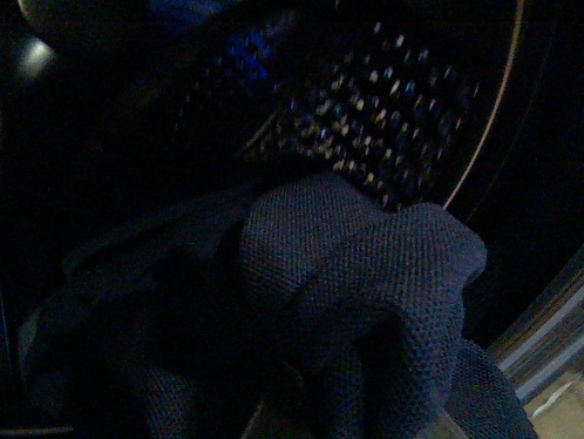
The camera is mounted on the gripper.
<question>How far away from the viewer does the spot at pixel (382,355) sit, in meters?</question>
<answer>0.067m.</answer>
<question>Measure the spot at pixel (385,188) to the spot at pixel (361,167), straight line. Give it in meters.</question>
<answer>0.038m.</answer>
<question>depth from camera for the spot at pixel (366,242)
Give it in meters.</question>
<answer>0.081m.</answer>
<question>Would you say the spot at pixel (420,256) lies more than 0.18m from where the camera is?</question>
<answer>Nope.</answer>
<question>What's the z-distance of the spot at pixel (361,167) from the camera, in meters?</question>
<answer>0.476m.</answer>
